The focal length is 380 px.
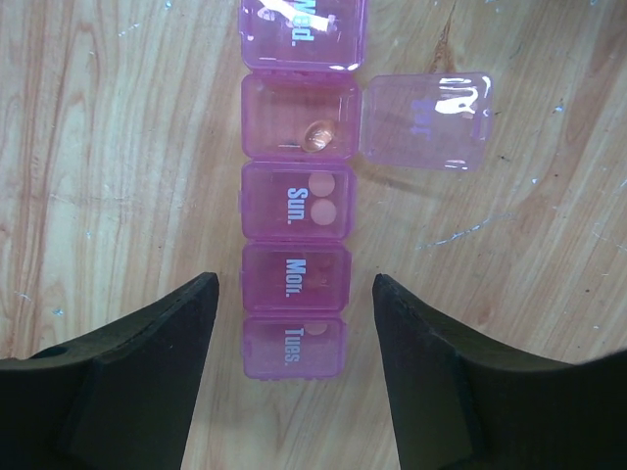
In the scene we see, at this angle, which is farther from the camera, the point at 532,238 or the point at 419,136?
the point at 532,238

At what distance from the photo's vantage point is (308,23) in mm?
117

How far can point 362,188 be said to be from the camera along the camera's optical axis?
0.156m

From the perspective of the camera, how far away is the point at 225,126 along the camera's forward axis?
14.6cm

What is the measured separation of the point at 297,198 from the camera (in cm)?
13.2

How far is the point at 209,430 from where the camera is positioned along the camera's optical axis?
0.594 ft

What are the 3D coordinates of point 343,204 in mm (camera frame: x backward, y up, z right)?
(-135, 10, 12)

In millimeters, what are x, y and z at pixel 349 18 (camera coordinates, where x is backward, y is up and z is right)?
(-118, 67, 12)

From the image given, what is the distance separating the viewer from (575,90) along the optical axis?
0.494 feet

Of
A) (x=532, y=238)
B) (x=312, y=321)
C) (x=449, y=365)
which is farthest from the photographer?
(x=532, y=238)

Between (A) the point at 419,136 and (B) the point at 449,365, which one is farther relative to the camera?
(A) the point at 419,136

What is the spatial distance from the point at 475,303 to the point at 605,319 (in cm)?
6.7

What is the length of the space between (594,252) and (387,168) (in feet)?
0.341

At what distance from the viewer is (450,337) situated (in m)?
0.084

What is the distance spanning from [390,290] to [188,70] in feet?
0.350

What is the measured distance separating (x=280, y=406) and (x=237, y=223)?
0.091m

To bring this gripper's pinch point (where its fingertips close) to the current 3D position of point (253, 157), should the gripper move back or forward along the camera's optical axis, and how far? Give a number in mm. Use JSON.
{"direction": "back", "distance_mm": 21}

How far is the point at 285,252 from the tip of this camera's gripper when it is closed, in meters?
0.018

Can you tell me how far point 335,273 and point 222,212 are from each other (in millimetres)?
52

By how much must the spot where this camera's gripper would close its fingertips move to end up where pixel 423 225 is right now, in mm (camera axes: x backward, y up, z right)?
(-12, 22, 54)

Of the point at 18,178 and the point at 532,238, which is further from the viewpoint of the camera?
the point at 532,238

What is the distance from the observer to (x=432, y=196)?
0.519 ft

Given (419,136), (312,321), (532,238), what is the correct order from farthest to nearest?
1. (532,238)
2. (312,321)
3. (419,136)

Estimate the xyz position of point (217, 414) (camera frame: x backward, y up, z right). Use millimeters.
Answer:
(-179, -86, -44)

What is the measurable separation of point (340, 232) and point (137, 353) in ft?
0.255

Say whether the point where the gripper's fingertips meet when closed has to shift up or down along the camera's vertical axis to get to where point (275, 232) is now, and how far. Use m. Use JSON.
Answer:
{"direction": "up", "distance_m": 0.020}

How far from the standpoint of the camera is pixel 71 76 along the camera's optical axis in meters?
0.137
